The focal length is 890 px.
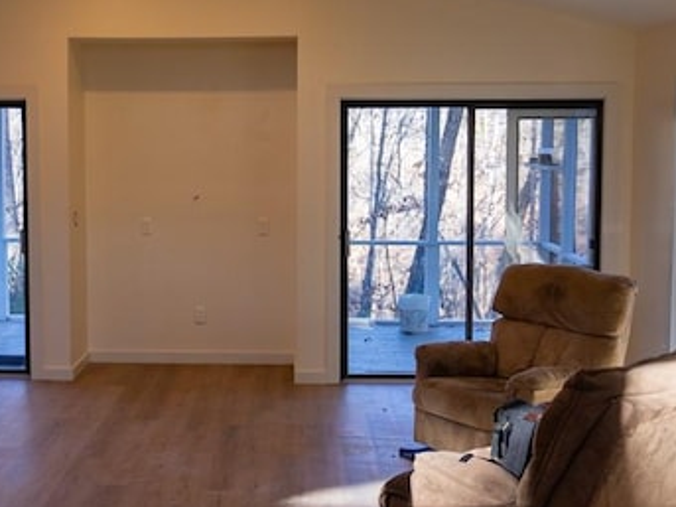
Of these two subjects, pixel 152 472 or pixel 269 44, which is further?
pixel 269 44

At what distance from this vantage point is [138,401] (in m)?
5.82

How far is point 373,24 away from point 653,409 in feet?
12.9

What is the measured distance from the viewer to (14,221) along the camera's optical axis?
629 cm

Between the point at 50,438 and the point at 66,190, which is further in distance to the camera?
the point at 66,190

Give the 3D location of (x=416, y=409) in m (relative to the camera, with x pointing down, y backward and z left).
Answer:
(0.82, -4.85, -0.41)

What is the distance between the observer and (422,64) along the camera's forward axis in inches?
243

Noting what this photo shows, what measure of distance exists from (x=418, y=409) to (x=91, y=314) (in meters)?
3.07

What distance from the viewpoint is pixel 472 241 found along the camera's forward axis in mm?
6418

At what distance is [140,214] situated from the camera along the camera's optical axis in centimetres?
669

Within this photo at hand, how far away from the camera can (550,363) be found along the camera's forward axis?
4.81m

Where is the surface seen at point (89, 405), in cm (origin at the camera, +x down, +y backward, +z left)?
(99, -571, 162)

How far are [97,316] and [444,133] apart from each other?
9.74ft

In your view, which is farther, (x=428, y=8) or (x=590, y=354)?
(x=428, y=8)

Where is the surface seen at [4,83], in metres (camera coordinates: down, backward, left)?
(-1.19, -6.01, 2.34)

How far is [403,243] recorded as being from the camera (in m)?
6.45

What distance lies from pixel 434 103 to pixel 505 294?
1.74m

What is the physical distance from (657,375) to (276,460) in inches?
95.7

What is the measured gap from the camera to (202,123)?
6.63 meters

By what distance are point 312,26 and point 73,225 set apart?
2219 mm

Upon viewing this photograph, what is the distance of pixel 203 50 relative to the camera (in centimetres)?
653
